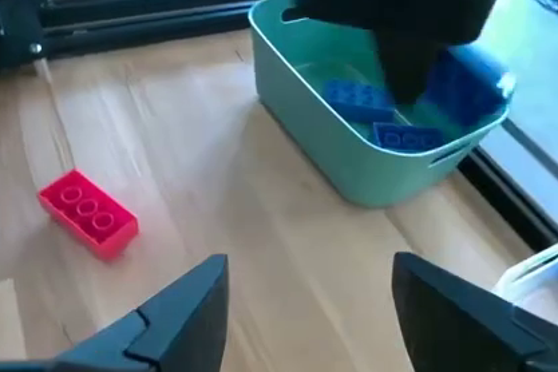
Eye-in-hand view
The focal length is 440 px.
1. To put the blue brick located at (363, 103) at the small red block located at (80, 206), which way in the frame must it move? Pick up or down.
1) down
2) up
1
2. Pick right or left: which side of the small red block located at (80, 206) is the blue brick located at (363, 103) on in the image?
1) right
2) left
1
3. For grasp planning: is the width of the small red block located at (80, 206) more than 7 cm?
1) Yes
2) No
2
